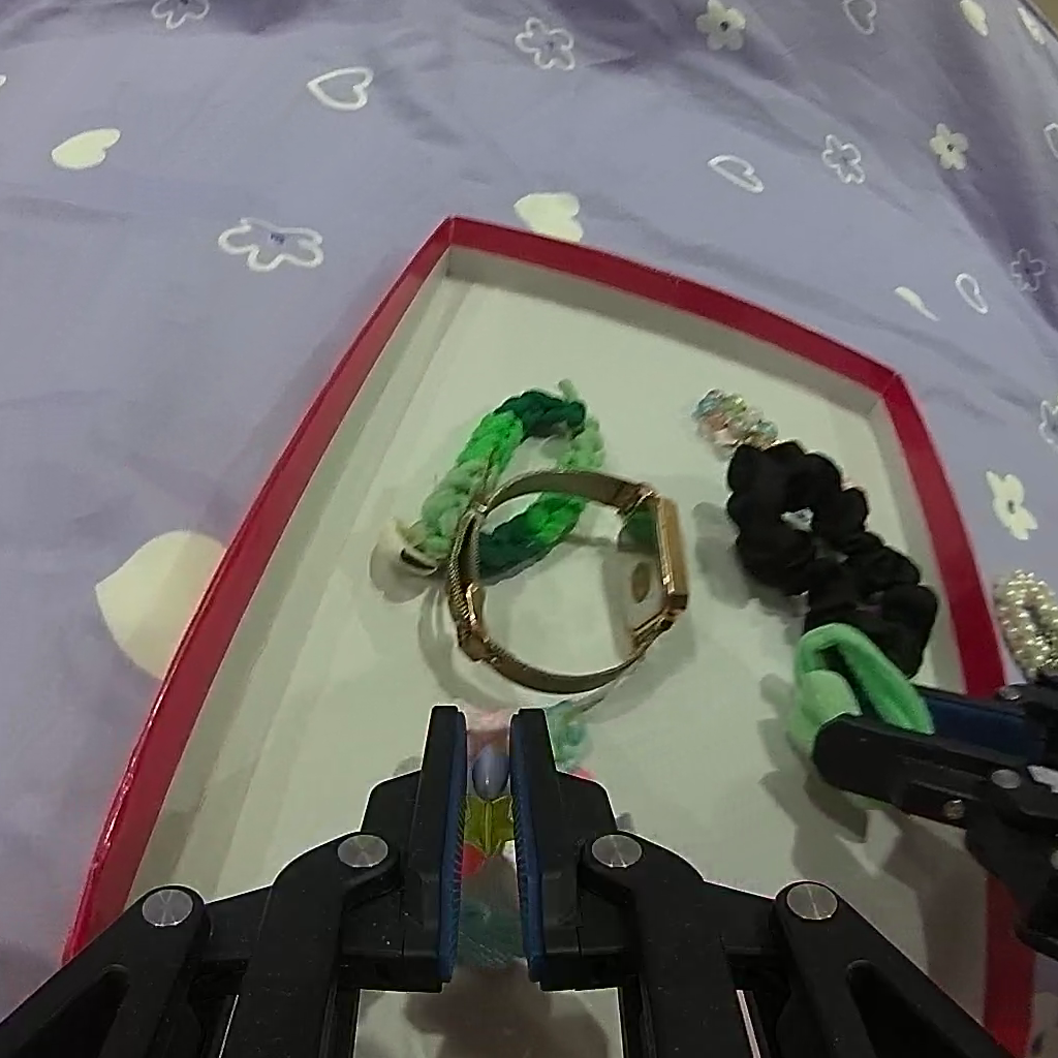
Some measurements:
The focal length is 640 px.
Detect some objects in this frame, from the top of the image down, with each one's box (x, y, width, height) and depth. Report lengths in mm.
- green braided bracelet: [400, 381, 204, 197]; 166 mm
- black scrunchie: [727, 441, 211, 236]; 169 mm
- gold wristwatch: [446, 470, 243, 224]; 157 mm

